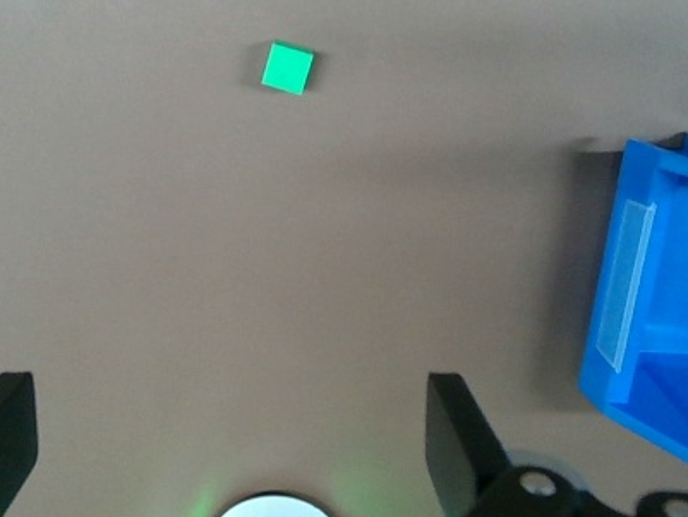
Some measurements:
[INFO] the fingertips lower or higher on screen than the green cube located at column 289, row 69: lower
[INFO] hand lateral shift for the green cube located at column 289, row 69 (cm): 2.2 to the right
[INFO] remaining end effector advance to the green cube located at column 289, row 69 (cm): 39.5
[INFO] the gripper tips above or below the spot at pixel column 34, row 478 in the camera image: above
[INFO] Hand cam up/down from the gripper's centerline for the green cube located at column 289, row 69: up
